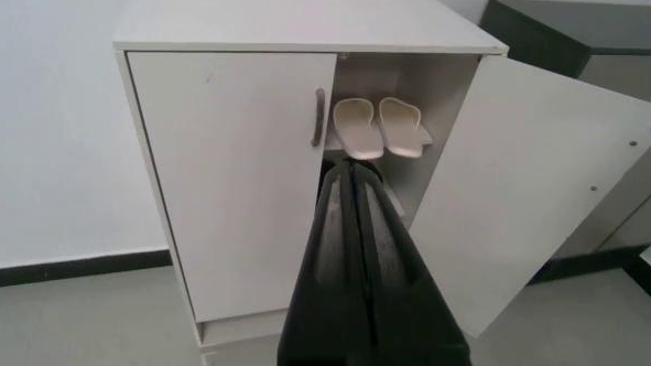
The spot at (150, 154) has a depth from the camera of 43.5 cm.
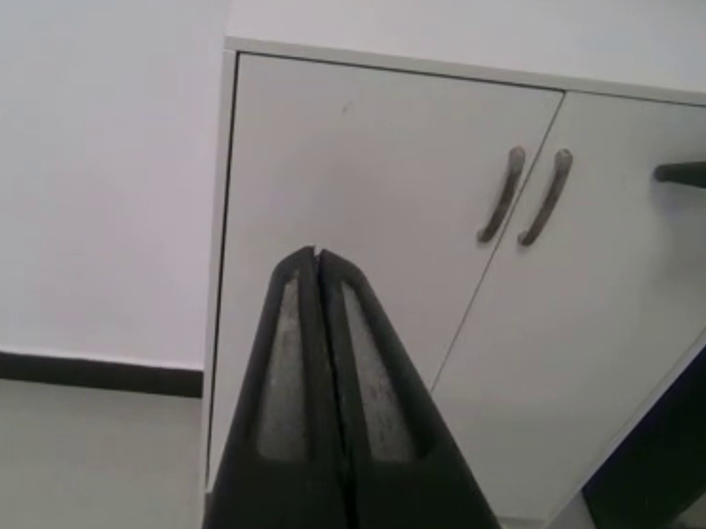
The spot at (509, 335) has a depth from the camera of 62.2 cm.
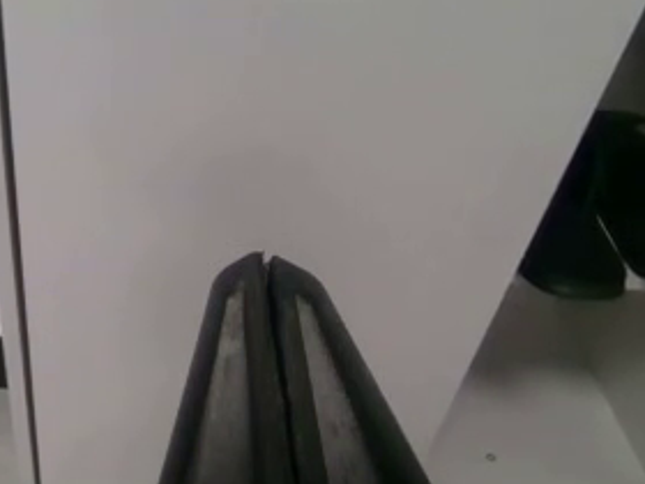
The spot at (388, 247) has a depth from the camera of 33.3 cm.
